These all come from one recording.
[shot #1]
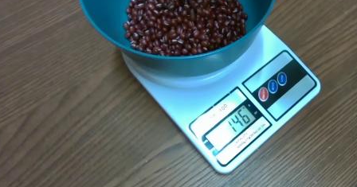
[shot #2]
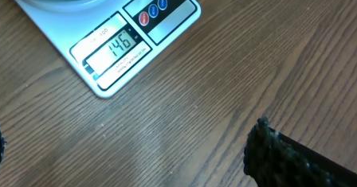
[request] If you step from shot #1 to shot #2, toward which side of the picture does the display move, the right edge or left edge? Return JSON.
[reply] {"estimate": "left edge"}
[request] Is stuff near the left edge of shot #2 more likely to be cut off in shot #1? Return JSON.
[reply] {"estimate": "no"}
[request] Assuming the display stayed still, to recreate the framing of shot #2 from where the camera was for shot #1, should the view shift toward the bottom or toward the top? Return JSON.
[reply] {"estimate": "toward the bottom"}
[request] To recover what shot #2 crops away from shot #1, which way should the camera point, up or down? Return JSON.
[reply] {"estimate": "up"}
